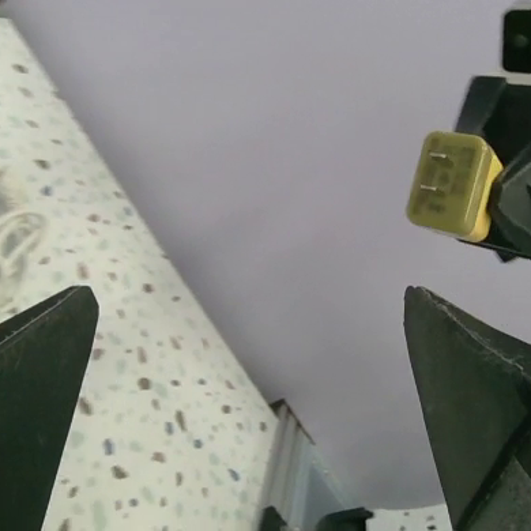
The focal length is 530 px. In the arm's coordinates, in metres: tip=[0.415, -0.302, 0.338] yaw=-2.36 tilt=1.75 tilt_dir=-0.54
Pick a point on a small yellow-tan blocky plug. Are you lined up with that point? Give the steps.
Small yellow-tan blocky plug: at (456, 170)
Going straight down, the gripper lands: left of the picture
Error right in the picture ~ 0.051 m
Error up in the picture ~ 0.082 m
Picture right, in the arm's axes = (cos(yaw), sin(yaw)) = (cos(-2.36), sin(-2.36)) = (-0.710, -0.704)
Picture up, in the arm's axes = (-sin(yaw), cos(yaw)) = (0.704, -0.710)
Move = error right * picture right + error up * picture up = 0.051 * (-0.710, -0.704) + 0.082 * (0.704, -0.710) = (0.022, -0.094) m
Goal = tip + move = (0.415, -0.302) + (0.022, -0.094) = (0.437, -0.396) m
Distance to move = sqrt(0.022**2 + (-0.094)**2) = 0.097 m
Lined up (within 0.02 m)? 0.097 >= 0.02, so no
